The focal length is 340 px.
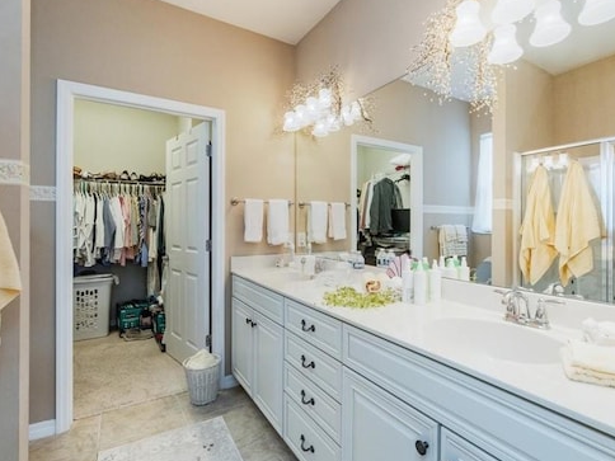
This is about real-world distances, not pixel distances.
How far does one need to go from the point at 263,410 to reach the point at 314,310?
2.99 ft

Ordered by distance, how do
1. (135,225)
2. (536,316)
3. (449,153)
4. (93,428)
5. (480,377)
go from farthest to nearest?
(135,225)
(93,428)
(449,153)
(536,316)
(480,377)

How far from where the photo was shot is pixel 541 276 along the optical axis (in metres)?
1.23

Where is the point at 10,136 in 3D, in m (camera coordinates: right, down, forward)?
(-1.06, -0.34, 1.32)

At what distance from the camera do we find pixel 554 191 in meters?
1.21

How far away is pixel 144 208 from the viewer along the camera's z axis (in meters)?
4.00

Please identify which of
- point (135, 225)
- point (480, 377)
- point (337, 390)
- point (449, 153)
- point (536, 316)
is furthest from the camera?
point (135, 225)

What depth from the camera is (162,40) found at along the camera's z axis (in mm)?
2503

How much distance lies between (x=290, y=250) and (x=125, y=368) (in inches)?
68.8

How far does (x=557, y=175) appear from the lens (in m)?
1.20

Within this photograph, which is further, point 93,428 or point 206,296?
point 206,296

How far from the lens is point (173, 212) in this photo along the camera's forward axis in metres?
3.33

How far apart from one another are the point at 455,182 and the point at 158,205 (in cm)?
344

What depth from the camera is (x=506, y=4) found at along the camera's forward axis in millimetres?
1235

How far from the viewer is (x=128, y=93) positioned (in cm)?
239

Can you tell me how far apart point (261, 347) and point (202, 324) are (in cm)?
86

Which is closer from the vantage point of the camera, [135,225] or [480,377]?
[480,377]

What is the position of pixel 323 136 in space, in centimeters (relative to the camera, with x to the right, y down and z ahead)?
(14, -73, 262)

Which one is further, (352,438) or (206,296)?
(206,296)

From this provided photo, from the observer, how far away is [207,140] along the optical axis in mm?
2724

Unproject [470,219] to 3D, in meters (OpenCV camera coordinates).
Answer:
(0.77, -0.05, 1.53)

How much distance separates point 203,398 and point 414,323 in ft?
5.88

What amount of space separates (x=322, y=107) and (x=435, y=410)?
83.5 inches
